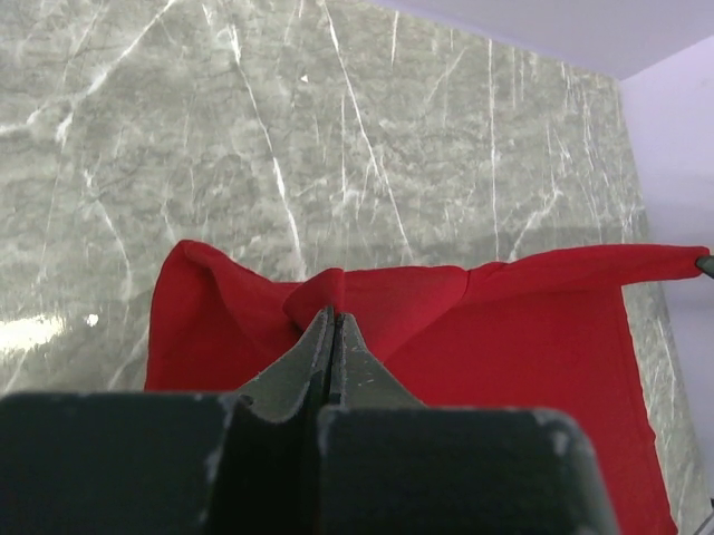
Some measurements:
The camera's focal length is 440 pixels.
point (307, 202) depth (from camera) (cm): 35
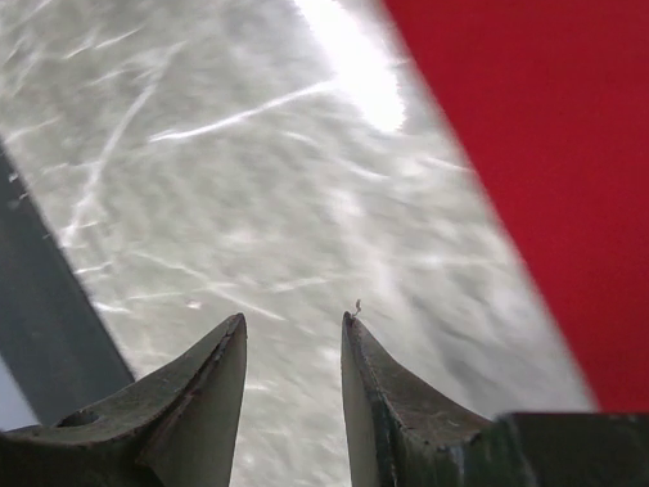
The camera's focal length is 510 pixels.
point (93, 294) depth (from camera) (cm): 29
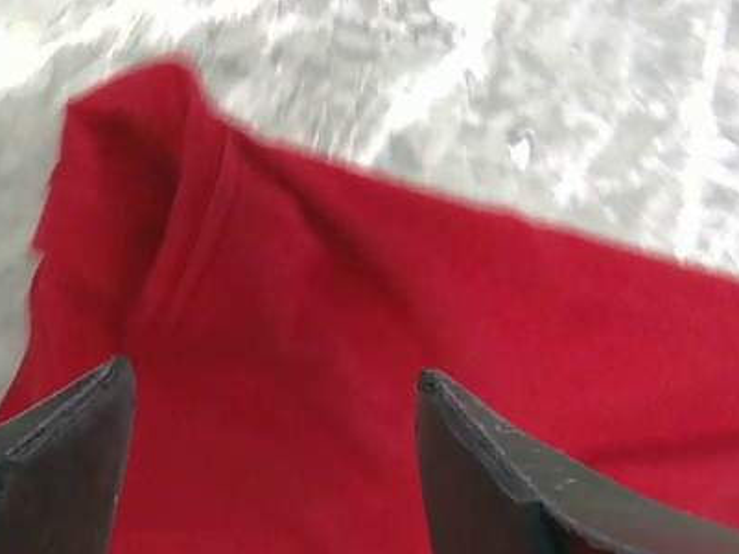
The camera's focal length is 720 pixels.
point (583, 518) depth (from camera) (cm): 8
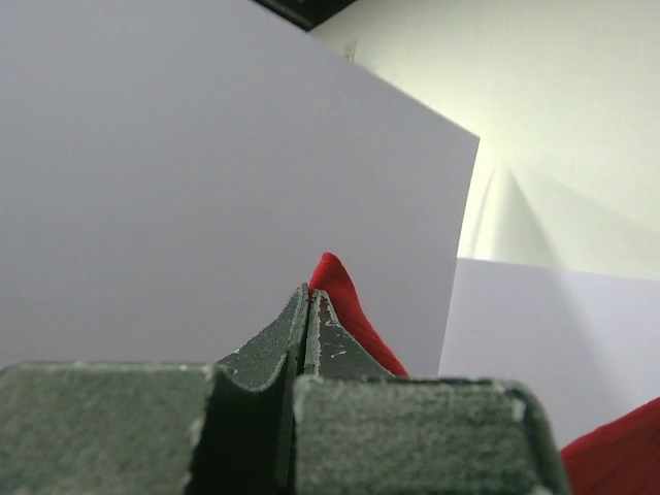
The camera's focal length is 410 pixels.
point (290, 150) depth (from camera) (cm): 63
